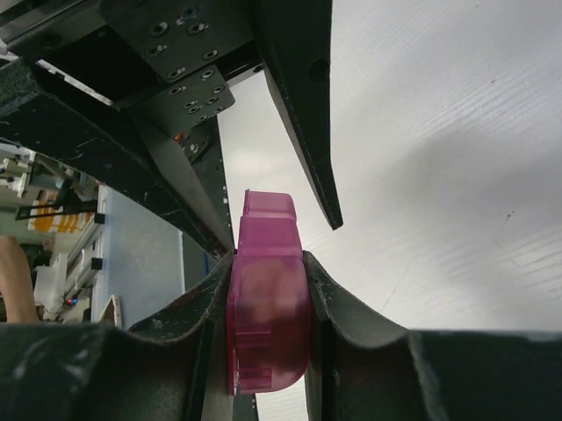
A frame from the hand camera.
Q1. How far away does the spot at pixel (254, 260) sit from the point where this was shot? I need it in centimetres.
A1. Roughly 11.2 cm from the viewpoint.

Q2. How distant is the spot at pixel (178, 260) from the spot at pixel (8, 223)? I need it in centimetres.
A2. About 396.6 cm.

Q3. Could you estimate how far the spot at pixel (108, 170) is from the camera? I need it in centimetres.
A3. It's about 11.8 cm away.

Q4. How much is the distance from the spot at pixel (106, 315) to the spot at pixel (107, 301)? I need it in centimetres.
A4. About 6.0 cm, straight-line.

